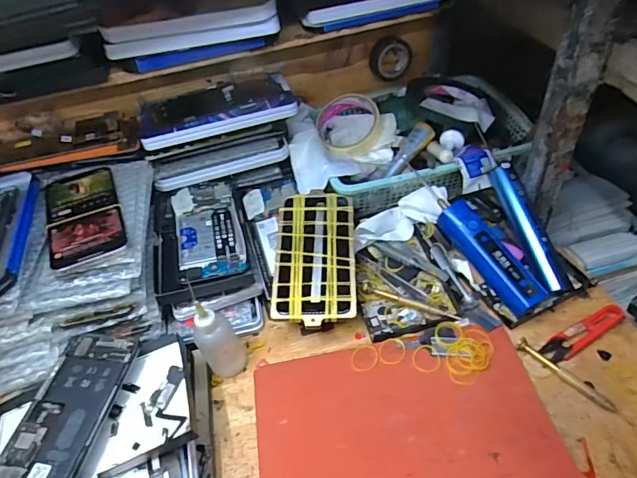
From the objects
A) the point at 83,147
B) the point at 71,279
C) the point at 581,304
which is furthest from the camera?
the point at 83,147

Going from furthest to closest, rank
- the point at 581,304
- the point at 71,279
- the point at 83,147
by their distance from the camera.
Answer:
the point at 83,147, the point at 581,304, the point at 71,279

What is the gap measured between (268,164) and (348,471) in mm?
369

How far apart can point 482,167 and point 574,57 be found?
159 mm

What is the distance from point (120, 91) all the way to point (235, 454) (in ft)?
1.45

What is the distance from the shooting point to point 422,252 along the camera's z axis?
55.1 cm

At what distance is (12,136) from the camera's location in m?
0.56

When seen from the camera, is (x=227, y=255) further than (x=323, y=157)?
No

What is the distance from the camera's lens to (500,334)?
46.3 centimetres

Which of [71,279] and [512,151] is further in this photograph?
[512,151]

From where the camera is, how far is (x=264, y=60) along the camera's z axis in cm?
60.4

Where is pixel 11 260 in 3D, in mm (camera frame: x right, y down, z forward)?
(-272, 19, 413)

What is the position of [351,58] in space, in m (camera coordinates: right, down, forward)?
(0.045, -0.241, 0.624)

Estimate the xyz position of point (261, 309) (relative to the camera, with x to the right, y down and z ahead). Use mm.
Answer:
(-62, 77, 509)

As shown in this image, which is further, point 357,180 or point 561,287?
point 357,180

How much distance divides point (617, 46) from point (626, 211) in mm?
359

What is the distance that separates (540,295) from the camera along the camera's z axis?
1.507ft

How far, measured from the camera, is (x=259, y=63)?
1.984 feet

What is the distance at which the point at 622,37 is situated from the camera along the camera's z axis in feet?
1.26

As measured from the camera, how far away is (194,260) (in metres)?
0.50

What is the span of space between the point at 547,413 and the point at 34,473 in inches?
16.75

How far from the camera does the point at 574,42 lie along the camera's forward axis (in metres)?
0.39

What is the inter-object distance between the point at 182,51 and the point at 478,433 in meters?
0.47
